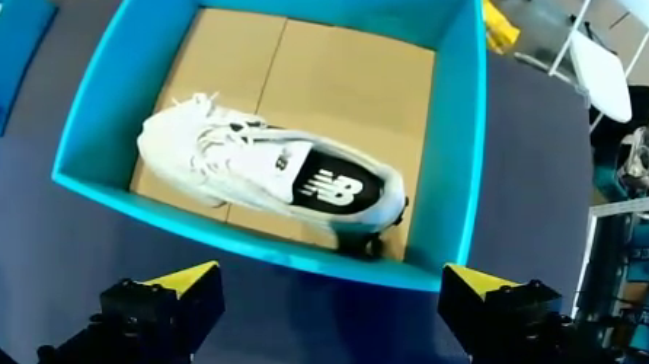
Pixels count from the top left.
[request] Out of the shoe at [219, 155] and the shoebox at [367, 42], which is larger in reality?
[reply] The shoebox.
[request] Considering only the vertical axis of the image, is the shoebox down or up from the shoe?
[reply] Up.
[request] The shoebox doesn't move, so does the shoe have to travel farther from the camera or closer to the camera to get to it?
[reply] Farther.
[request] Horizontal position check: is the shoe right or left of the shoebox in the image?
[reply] Left.
